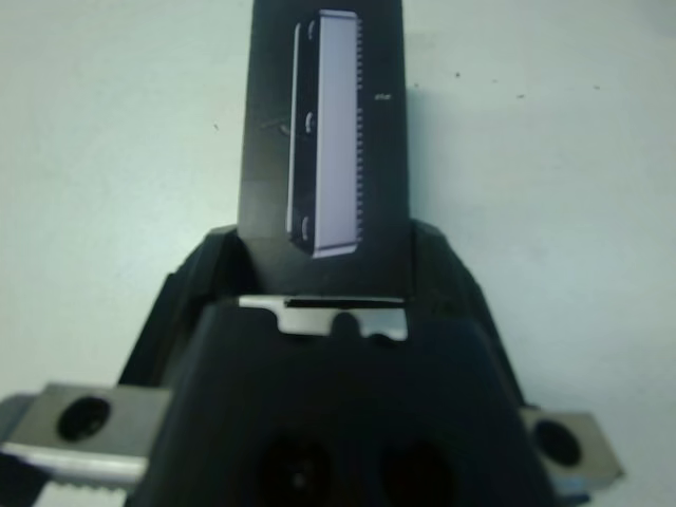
[request] What distance separates the lid at x=322, y=138 from the surface at x=298, y=131 in millimeters? Answer in JSON.
[reply] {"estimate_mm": 9}
[request] Estimate the distance between the camera and the surface at x=298, y=131. Give it in millimeters. Answer in JSON.
[reply] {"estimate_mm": 105}
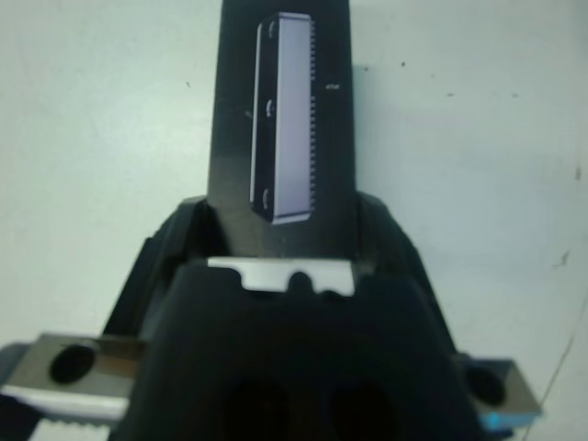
[request] What distance separates the surface at x=21, y=281 from the lid at x=285, y=118 in millimeters? Answer in JSON.
[reply] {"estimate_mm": 217}
[request] Estimate the distance between the camera and the lid at x=285, y=118. Give it in millimeters. Answer in JSON.
[reply] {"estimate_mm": 105}
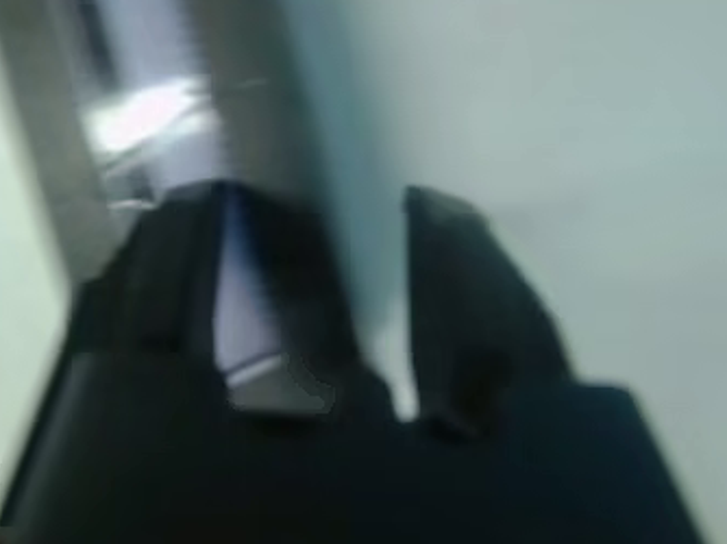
[request] What distance separates the surface at x=560, y=275 from the surface at x=497, y=77 in millimeters? Answer in JSON.
[reply] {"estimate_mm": 51}
[request] Estimate the distance between the camera and the surface at x=497, y=77. Give it in millimeters. Answer in JSON.
[reply] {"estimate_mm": 158}
